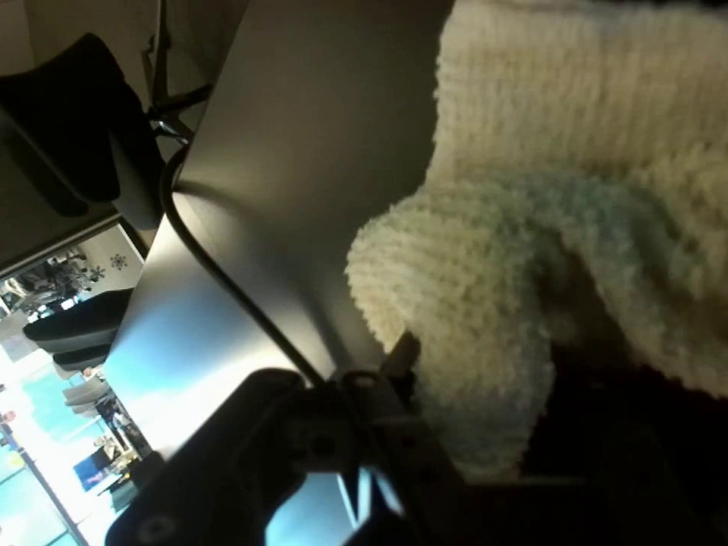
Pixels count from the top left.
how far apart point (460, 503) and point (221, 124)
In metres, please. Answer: roughly 0.237 m
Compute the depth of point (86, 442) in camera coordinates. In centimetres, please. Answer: roughly 604.4 cm
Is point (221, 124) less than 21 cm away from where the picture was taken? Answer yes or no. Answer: no
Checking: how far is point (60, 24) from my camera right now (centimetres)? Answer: roughly 266.5 cm
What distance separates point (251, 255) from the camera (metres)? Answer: roughly 0.343 m
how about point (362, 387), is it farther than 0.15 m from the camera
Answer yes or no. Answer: no
